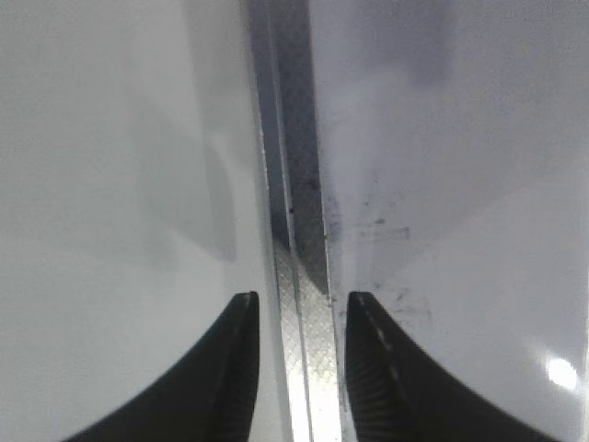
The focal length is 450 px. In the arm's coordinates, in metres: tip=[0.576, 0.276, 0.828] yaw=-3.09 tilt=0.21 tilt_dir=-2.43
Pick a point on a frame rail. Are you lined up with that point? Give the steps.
Frame rail: at (294, 231)
Spot straight below the gripper: (294, 308)
Offset right in the image: about 0.000 m
Offset up in the image: about 0.024 m
Image right, in the arm's axes = (cos(yaw), sin(yaw)) = (cos(-3.09), sin(-3.09)) = (-0.999, -0.052)
Image up, in the arm's axes = (-sin(yaw), cos(yaw)) = (0.052, -0.999)
Move = offset right * image right + offset up * image up = 0.000 * (-0.999, -0.052) + 0.024 * (0.052, -0.999) = (0.001, -0.024) m
New position = tip + move = (0.576, 0.276) + (0.001, -0.024) = (0.577, 0.252) m
Distance to move = sqrt(0.001^2 + (-0.024)^2) = 0.024 m
Lined up (within 0.02 m)? 0.024 >= 0.02, so no
